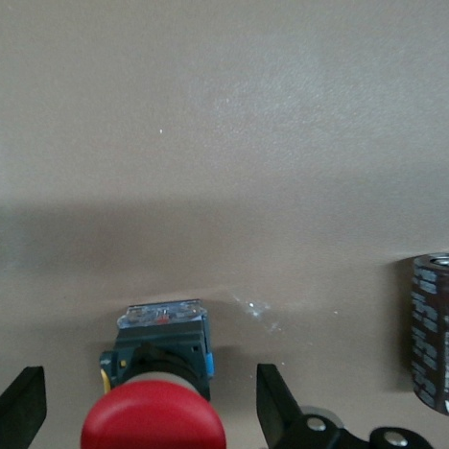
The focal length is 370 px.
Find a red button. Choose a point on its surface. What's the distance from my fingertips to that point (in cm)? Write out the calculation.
Where the fingertips would meet: at (152, 375), depth: about 16.4 cm
Red button: at (148, 419), depth: about 9.3 cm
Forward = object depth - fingertip depth = 9.3 - 16.4 = -7.1 cm
Right of the fingertips: about 0.3 cm
Down from the fingertips: about -1.6 cm
Distance = sqrt(forward^2 + right^2 + down^2) = sqrt((-7.1)^2 + 0.3^2 + (-1.6)^2) = 7.3 cm
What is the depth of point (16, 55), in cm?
15.0
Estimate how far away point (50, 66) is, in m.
0.151
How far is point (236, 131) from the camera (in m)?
0.154
